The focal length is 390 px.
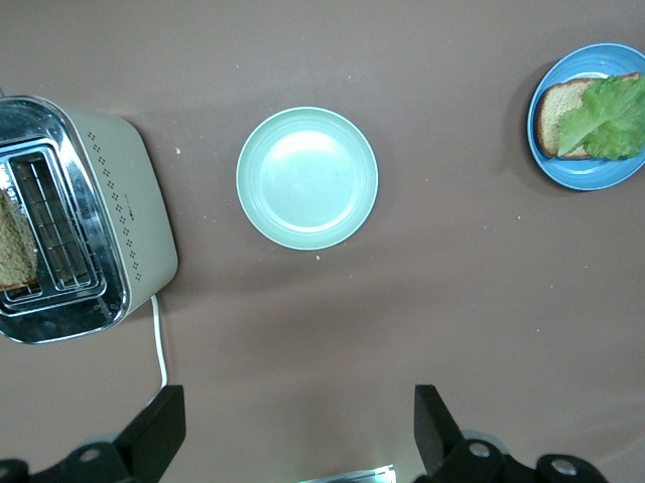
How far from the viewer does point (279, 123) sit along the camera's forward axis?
21.16 inches

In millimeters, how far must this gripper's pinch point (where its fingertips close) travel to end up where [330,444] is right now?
571

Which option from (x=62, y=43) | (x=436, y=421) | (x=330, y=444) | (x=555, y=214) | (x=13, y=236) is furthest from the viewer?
(x=330, y=444)

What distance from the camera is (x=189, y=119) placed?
54.8 centimetres

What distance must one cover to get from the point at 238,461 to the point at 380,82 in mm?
652

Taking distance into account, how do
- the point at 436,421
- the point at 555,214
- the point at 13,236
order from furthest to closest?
the point at 555,214 > the point at 13,236 > the point at 436,421

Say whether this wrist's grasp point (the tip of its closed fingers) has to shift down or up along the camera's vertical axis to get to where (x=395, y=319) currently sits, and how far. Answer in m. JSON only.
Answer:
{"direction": "down", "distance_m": 0.055}

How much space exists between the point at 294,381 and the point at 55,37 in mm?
602

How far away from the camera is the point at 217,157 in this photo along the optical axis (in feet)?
1.837

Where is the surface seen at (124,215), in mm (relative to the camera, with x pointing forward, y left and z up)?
(435, 226, 34)

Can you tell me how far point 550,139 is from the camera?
55.0 cm

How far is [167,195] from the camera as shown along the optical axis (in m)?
0.568

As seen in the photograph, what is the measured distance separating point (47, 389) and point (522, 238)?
2.593ft

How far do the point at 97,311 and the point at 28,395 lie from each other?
35.8 centimetres

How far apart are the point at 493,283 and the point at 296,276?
0.310 m

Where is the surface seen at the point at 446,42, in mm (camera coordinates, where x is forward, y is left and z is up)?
(542, -169, 284)

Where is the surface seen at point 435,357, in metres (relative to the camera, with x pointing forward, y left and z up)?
(0.638, -0.180, -0.184)

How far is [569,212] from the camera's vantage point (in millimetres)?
598

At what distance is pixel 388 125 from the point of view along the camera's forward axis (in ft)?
1.839

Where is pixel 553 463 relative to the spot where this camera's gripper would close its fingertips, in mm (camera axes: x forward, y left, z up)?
(-67, -68, 8)

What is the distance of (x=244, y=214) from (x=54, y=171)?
247 mm

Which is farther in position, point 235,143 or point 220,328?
point 220,328

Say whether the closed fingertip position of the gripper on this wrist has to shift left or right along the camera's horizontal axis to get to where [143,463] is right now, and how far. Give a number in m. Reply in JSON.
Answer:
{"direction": "left", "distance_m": 0.044}

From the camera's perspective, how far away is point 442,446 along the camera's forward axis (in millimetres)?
113

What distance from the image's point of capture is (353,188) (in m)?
0.566

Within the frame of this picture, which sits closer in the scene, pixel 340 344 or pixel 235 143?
pixel 235 143
